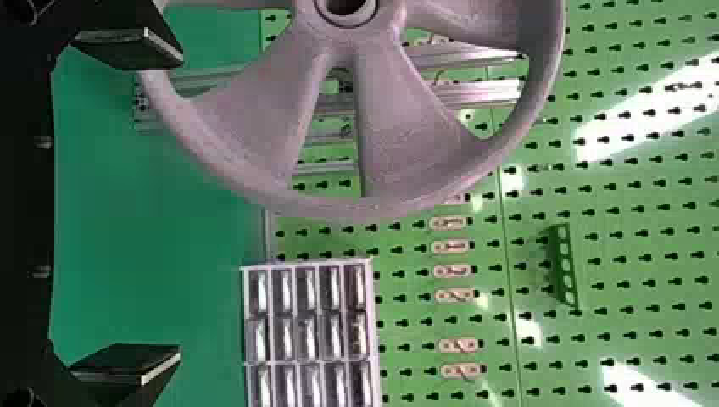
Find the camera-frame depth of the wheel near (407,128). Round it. 25 centimeters
